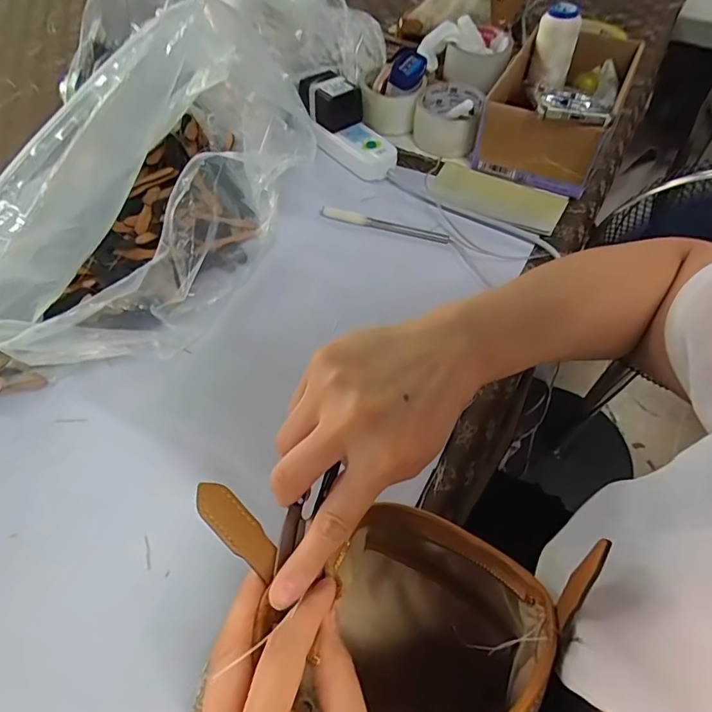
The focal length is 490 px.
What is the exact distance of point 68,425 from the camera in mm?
422

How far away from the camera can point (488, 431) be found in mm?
430

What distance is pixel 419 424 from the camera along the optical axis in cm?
24.0

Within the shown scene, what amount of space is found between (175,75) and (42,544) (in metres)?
0.360

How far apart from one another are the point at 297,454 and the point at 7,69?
0.913 meters

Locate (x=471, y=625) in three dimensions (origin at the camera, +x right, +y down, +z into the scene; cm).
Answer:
(7.4, 17.1, 30.9)

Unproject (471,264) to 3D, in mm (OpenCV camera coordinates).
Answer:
(124, -98, 519)

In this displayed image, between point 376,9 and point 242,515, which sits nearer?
point 242,515

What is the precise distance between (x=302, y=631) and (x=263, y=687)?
26 millimetres

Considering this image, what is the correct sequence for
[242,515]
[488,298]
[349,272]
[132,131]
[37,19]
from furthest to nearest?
[37,19] > [349,272] > [132,131] > [488,298] > [242,515]

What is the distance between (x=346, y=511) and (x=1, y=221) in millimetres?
269

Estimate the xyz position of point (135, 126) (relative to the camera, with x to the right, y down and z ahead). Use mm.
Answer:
(-156, -162, 343)

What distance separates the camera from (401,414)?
9.21 inches

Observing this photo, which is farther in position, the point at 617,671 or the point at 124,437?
the point at 124,437

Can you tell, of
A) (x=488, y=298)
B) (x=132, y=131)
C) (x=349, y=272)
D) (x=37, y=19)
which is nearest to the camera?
(x=488, y=298)

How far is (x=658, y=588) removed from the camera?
21.4cm

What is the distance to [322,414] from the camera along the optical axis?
0.765ft

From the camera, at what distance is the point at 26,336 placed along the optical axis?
1.096 feet

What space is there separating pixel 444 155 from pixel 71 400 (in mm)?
501

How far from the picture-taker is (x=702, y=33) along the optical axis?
2.555 feet

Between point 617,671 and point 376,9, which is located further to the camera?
point 376,9

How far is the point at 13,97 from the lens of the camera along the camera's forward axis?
0.725 m

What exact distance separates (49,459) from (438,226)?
44.2 centimetres
